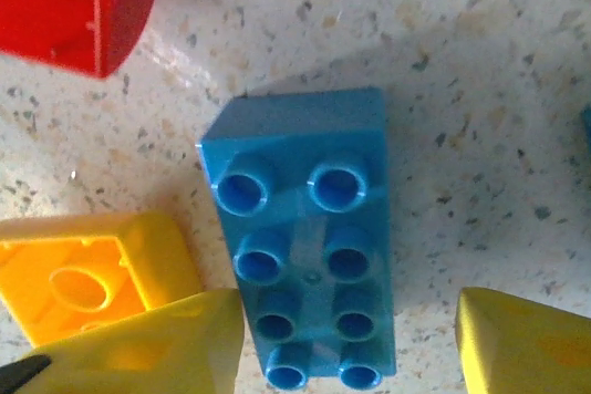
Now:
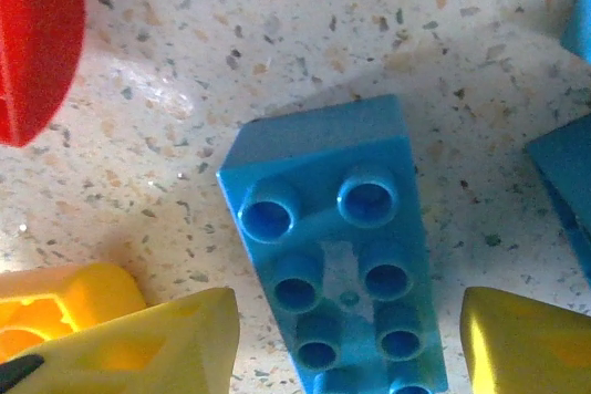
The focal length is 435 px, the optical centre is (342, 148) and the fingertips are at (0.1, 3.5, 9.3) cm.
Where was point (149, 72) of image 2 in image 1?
[217, 19]
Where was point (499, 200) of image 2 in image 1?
[553, 172]
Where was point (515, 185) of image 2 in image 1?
[572, 156]
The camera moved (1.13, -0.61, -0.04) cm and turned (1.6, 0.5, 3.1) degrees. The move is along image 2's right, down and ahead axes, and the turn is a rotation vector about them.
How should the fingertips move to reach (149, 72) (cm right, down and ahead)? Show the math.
In image 1: (217, 19)
Lens distortion: small
Without the rotation = (217, 19) rotated by (-1.6, -0.5, -3.1) degrees = (207, 39)
Disparity in x = 207 - 149 = 58 px
Pixels from centre = 207 - 342 = -135 px
Depth = (focal length * move right - pixels from centre * move ahead) / disparity = (435 * 1.13 - (-135) * (-0.04)) / 58 = (491.55 - 5.4) / 58 = 486.15 / 58 = 8.4 cm
Right of the camera = (x - centre x) * depth / focal length = (149 - 342) * 8.4 / 435 = -3.7 cm
Down from the camera = (y - centre y) * depth / focal length = (72 - 148) * 8.4 / 435 = -1.5 cm
From the fingertips = (right, down, depth) - fingertips = (-3.7, -1.5, 8.4) - (0.1, 3.5, 9.3) = (-3.8, -5.0, -0.9) cm
Would the fingertips close on that exact spot? no
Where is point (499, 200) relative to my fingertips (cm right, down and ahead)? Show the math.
In image 1: (553, 172)
Lens distortion: small
Without the rotation = (553, 172) rotated by (-1.6, -0.5, -3.1) degrees = (550, 173)
Disparity in x = 550 - 499 = 51 px
Pixels from centre = 550 - 342 = 208 px
Depth = (focal length * move right - pixels from centre * move ahead) / disparity = (435 * 1.13 - 208 * (-0.04)) / 51 = (491.55 - (-8.32)) / 51 = 499.87 / 51 = 9.8 cm
Right of the camera = (x - centre x) * depth / focal length = (499 - 342) * 9.8 / 435 = 3.5 cm
Down from the camera = (y - centre y) * depth / focal length = (200 - 148) * 9.8 / 435 = 1.2 cm
From the fingertips = (right, down, depth) - fingertips = (3.5, 1.2, 9.8) - (0.1, 3.5, 9.3) = (3.4, -2.3, 0.5) cm
Would the fingertips close on that exact spot? maybe
